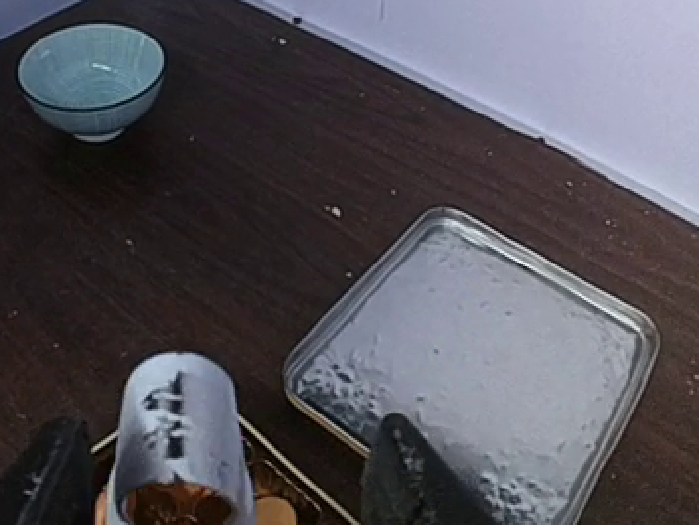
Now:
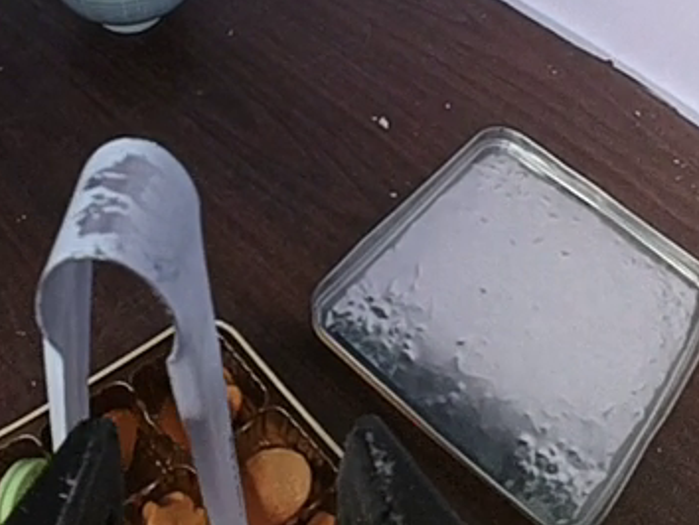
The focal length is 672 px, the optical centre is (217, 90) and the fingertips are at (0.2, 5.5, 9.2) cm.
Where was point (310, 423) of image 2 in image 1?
[294, 471]
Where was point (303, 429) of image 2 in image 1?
[287, 477]
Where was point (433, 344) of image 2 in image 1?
[396, 401]
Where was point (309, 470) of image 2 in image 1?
[294, 513]
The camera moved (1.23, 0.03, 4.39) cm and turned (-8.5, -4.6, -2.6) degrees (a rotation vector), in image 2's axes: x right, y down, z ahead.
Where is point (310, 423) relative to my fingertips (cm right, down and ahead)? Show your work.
Same point in image 1: (294, 471)
Lens distortion: too large to triangulate
Depth: about 23.0 cm
Right of the camera: about 3.5 cm
Down from the camera: about 12.6 cm
From the fingertips = (right, down, depth) - fingertips = (3.5, 12.6, 23.0) - (0.2, 5.5, 9.2) = (3.3, 7.1, 13.8) cm
Between the fingers? no
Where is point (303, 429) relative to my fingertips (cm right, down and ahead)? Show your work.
Same point in image 1: (287, 477)
Lens distortion: too large to triangulate
Depth: about 23.6 cm
Right of the camera: about 3.3 cm
Down from the camera: about 13.1 cm
From the fingertips = (right, down, depth) - fingertips = (3.3, 13.1, 23.6) - (0.2, 5.5, 9.2) = (3.1, 7.6, 14.4) cm
Between the fingers? no
